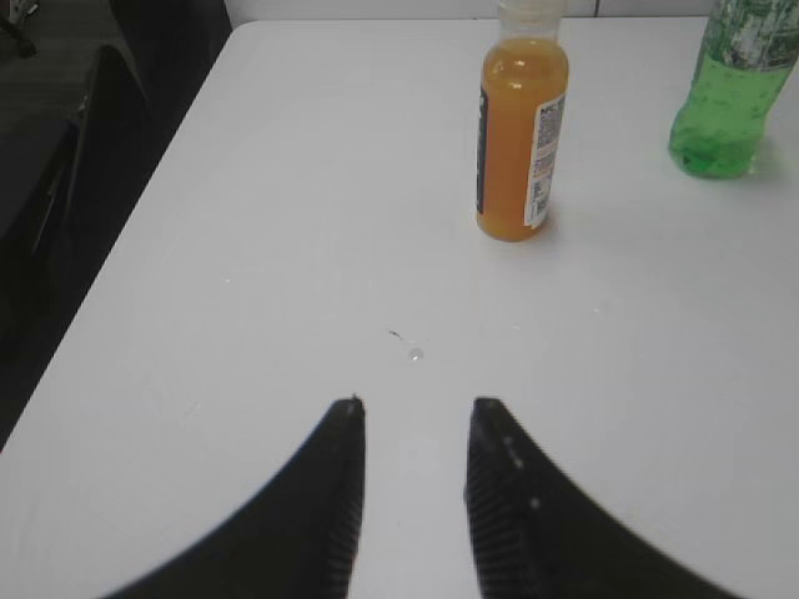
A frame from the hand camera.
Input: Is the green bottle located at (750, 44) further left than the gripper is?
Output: No
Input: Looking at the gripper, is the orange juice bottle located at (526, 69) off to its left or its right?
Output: Right
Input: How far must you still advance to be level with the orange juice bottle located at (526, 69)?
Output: About 26.2 cm
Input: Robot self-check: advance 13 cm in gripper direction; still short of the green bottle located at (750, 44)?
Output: Yes
